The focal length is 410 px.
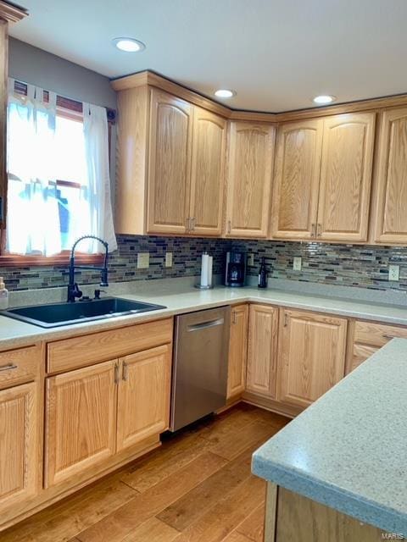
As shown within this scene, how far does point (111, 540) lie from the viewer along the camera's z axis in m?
1.75

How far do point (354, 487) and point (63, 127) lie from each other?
7.70 ft

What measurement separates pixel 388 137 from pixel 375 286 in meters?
1.06

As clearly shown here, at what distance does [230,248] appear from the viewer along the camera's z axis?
150 inches

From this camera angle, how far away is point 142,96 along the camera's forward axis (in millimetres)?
2533

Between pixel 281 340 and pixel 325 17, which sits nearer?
pixel 325 17

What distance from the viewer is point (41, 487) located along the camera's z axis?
6.03ft

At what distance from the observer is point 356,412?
1078mm

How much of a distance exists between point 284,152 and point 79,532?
2769mm

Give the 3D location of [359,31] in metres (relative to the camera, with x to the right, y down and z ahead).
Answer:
(0.71, -1.09, 1.84)

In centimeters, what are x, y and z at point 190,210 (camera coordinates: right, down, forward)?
(-9, -43, 290)

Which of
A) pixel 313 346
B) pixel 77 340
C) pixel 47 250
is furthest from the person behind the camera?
pixel 313 346

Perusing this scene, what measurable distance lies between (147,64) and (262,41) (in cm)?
72

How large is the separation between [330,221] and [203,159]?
1.04 meters

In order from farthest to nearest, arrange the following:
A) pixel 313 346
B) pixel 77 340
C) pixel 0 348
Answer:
pixel 313 346, pixel 77 340, pixel 0 348

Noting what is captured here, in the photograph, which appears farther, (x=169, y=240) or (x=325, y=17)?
(x=169, y=240)

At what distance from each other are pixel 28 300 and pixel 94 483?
1.04 metres

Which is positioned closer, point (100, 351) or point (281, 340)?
point (100, 351)

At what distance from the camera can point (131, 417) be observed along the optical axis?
2238 mm

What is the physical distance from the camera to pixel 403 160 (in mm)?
2686

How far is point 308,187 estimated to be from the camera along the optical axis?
3.07 m

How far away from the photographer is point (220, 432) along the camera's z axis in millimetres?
2758

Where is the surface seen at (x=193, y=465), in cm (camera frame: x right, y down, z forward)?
(-6, 113, 236)
